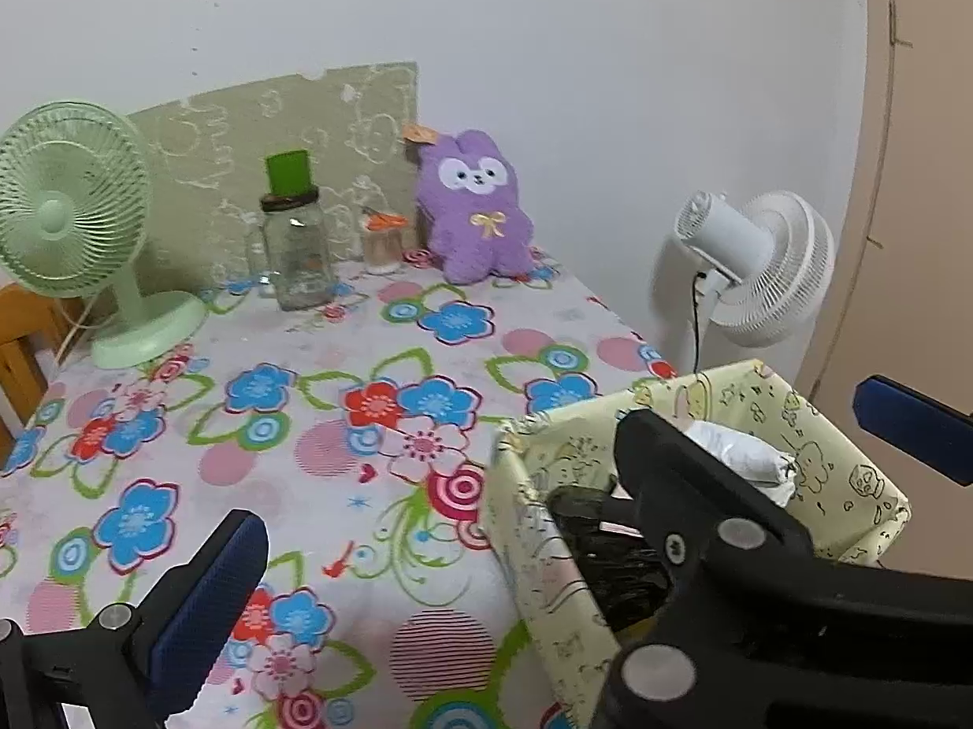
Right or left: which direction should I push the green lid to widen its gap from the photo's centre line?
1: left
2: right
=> 1
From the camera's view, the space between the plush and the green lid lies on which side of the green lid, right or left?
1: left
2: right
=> 2
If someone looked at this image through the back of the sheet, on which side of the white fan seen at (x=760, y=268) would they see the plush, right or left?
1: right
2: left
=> 1
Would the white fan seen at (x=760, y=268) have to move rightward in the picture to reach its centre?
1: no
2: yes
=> 1
